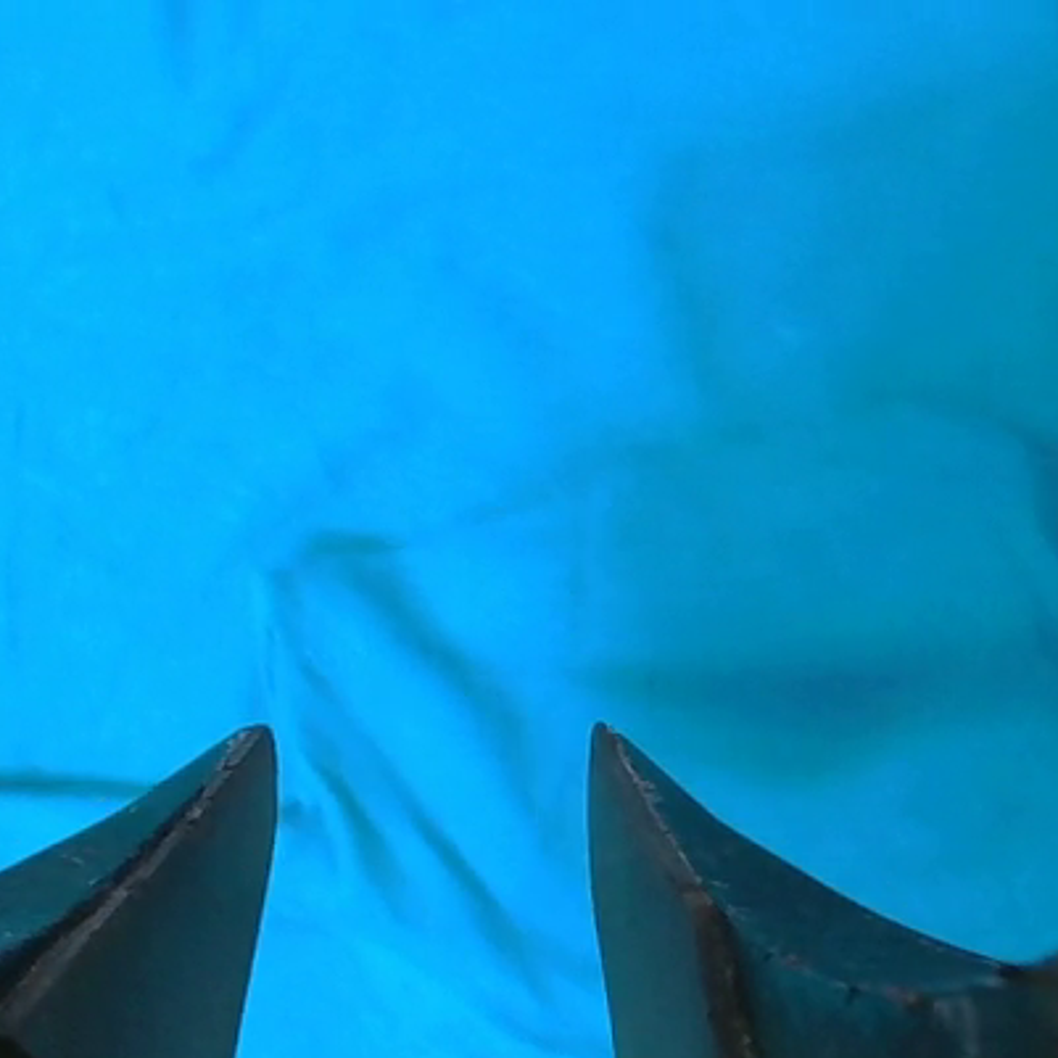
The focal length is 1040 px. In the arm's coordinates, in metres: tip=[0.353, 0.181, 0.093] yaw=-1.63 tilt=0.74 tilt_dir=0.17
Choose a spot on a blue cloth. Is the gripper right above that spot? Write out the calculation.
Blue cloth: pixel (769, 383)
Where the gripper would land: (516, 654)
Error right in the picture ≈ 0.051 m
Error up in the picture ≈ 0.057 m
Picture right, in the arm's axes = (cos(yaw), sin(yaw)) = (cos(-1.63), sin(-1.63)) = (-0.059, -0.998)
Picture up, in the arm's axes = (-sin(yaw), cos(yaw)) = (0.998, -0.059)
Move = error right × picture right + error up × picture up = 0.051 × (-0.059, -0.998) + 0.057 × (0.998, -0.059) = (0.054, -0.054) m
Goal = tip + move = (0.353, 0.181) + (0.054, -0.054) = (0.407, 0.127) m
Distance to move = √(0.054² + (-0.054)²) = 0.076 m
Lined up (within 0.02 m)? 0.076 ≥ 0.02, so no
